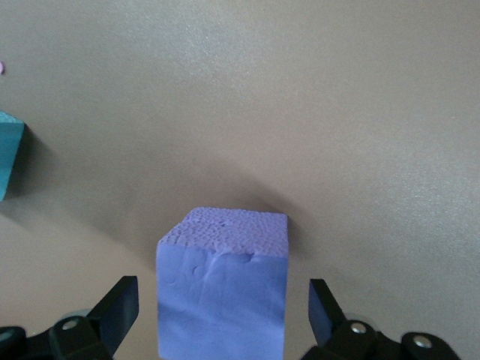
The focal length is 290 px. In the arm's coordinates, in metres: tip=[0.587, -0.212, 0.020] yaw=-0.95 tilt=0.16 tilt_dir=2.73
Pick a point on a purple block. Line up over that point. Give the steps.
Purple block: at (222, 262)
Going straight down, the gripper lands at: (224, 293)
Offset right in the image ≈ 0.007 m
Offset up in the image ≈ 0.034 m
Image right, in the arm's axes = (cos(yaw), sin(yaw)) = (cos(-0.95), sin(-0.95)) = (0.582, -0.813)
Image up, in the arm's axes = (-sin(yaw), cos(yaw)) = (0.813, 0.582)
Move = offset right × image right + offset up × image up = 0.007 × (0.582, -0.813) + 0.034 × (0.813, 0.582) = (0.032, 0.014) m
Goal = tip + move = (0.587, -0.212) + (0.032, 0.014) = (0.619, -0.198) m
Distance to move = √(0.032² + 0.014²) = 0.035 m
Lined up already (within 0.02 m)? 0.035 ≥ 0.02, so no
